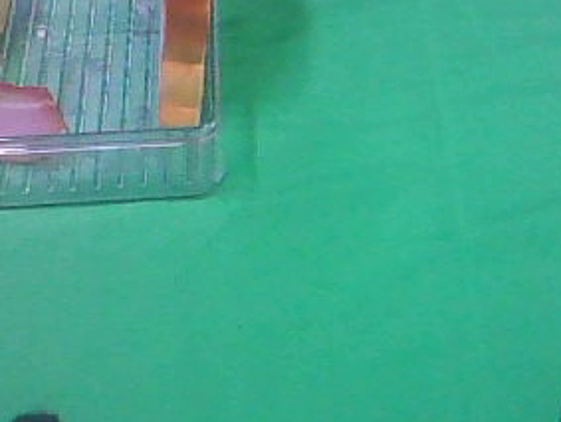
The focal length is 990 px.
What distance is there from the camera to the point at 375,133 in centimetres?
48.2

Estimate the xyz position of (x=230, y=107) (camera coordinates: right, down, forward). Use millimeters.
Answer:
(-25, -52, 496)

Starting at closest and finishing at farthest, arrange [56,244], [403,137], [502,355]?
[502,355]
[56,244]
[403,137]

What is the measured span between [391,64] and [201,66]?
4.37 inches

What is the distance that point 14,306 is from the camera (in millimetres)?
423

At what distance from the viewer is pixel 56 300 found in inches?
16.74

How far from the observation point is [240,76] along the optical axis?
511 mm

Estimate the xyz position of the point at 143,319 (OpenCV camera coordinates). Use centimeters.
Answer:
(-5.7, 4.6, 41.7)

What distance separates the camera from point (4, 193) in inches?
18.00

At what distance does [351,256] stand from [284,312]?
41 millimetres

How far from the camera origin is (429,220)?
0.45 metres

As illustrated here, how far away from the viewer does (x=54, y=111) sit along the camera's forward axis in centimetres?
48.3

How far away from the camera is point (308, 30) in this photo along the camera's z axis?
53.1 centimetres

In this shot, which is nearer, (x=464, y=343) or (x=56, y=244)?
(x=464, y=343)

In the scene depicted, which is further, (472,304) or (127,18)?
(127,18)

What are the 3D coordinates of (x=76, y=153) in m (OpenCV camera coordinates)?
(-0.091, -0.026, 0.446)

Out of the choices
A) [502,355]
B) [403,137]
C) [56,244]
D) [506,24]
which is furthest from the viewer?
[506,24]

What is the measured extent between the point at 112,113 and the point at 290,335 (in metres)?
0.16

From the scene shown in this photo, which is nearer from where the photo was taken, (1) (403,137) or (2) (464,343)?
(2) (464,343)

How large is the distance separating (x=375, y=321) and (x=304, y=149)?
0.338ft

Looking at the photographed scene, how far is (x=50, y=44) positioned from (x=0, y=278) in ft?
0.50

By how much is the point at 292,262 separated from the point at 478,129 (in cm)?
12.1

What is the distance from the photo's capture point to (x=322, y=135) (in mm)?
483
